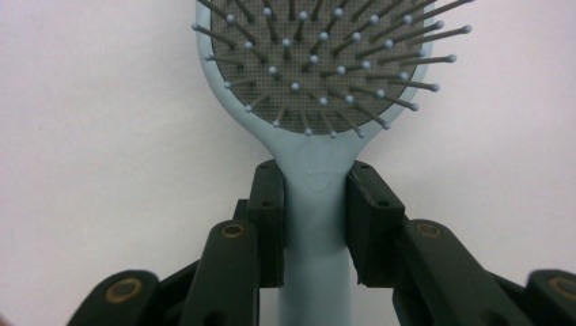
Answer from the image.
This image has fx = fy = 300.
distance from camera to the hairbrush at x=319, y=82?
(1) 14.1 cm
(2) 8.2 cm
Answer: (2)
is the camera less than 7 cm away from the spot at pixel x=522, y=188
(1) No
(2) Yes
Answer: (1)
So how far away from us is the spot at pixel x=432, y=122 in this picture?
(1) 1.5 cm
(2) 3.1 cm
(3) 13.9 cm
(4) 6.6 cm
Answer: (3)
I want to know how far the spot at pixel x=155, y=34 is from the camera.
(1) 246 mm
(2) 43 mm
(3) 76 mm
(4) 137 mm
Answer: (4)
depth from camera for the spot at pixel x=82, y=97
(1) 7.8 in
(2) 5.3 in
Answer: (2)
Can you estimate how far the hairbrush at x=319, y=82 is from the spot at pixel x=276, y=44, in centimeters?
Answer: 1.6 cm
